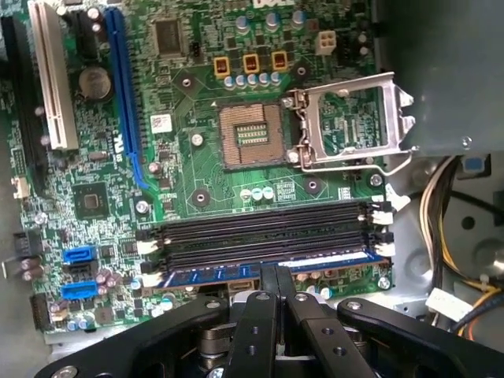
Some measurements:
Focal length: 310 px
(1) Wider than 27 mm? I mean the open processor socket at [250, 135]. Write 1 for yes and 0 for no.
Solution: 1
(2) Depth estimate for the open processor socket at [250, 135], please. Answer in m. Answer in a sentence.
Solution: The camera sees the open processor socket at [250, 135] at a depth of 0.20 m.
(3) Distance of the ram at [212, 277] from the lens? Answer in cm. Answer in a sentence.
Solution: The ram at [212, 277] is at a depth of 19 cm.
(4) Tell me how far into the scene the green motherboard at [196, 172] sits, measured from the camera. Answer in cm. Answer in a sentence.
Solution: The green motherboard at [196, 172] lies at roughly 20 cm from the camera.
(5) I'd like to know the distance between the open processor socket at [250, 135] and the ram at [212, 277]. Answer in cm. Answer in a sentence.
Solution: The ram at [212, 277] lies at a distance from the open processor socket at [250, 135] of about 9 cm.
